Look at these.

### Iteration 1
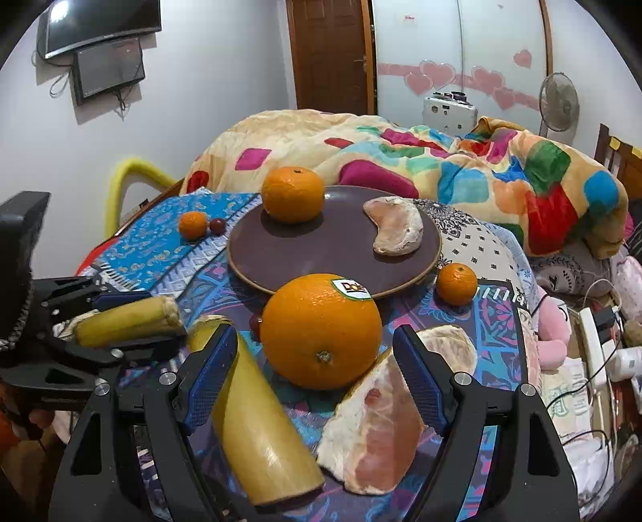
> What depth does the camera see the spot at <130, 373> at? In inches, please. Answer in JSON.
{"estimate_in": 5.3}
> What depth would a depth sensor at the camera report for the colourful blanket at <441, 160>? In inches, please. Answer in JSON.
{"estimate_in": 18.3}
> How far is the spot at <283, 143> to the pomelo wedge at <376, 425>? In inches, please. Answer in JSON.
{"estimate_in": 26.1}

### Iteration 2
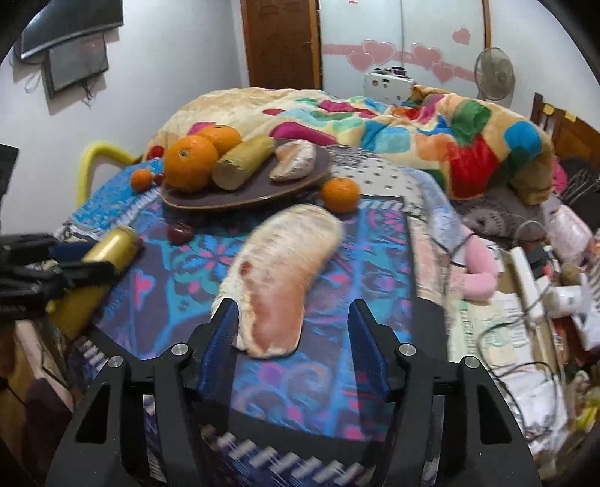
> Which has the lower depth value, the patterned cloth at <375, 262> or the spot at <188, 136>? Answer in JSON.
{"estimate": "patterned cloth at <375, 262>"}
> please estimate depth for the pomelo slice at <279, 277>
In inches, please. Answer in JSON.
{"estimate_in": 5.1}
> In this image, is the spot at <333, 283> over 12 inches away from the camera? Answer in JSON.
{"estimate": false}

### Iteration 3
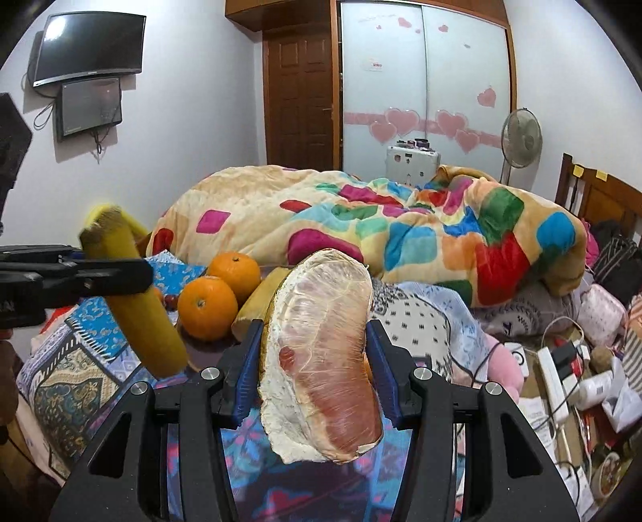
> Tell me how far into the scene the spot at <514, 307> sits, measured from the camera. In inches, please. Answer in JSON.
{"estimate_in": 16.3}

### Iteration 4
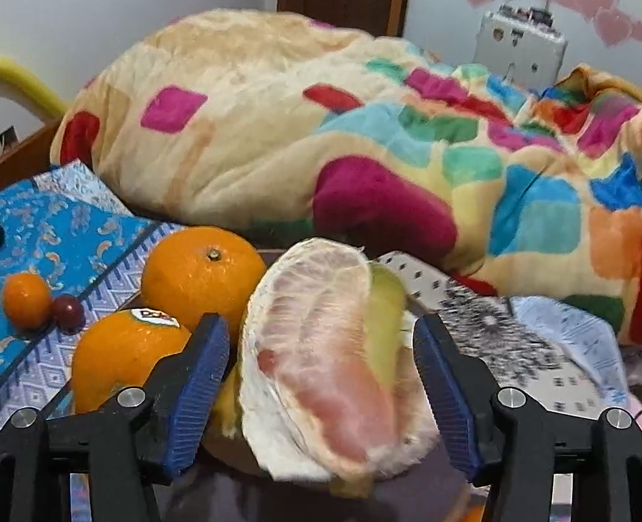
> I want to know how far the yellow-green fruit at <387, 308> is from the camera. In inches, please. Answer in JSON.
{"estimate_in": 6.6}
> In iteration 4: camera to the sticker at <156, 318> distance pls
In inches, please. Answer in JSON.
{"estimate_in": 5.5}
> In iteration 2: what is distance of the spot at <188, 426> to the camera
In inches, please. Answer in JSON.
{"estimate_in": 1.6}
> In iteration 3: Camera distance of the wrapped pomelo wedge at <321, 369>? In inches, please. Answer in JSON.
{"estimate_in": 3.6}
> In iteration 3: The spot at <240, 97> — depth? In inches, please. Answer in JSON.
{"estimate_in": 79.8}
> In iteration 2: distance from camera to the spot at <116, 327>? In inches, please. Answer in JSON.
{"estimate_in": 4.6}
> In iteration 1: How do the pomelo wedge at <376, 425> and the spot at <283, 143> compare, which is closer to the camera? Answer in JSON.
{"estimate": "pomelo wedge at <376, 425>"}
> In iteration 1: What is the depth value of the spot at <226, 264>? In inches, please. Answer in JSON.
{"estimate_in": 8.6}
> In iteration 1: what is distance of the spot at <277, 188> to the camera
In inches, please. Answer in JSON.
{"estimate_in": 9.0}
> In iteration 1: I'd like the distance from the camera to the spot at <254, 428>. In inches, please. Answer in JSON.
{"estimate_in": 3.4}
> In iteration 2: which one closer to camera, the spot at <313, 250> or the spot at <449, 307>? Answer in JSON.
{"estimate": "spot at <313, 250>"}
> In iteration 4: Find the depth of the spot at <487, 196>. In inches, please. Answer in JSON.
{"estimate_in": 15.9}
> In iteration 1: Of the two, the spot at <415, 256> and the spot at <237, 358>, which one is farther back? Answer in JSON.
{"estimate": "spot at <415, 256>"}
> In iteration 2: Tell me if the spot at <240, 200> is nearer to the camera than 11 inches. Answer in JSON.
{"estimate": true}
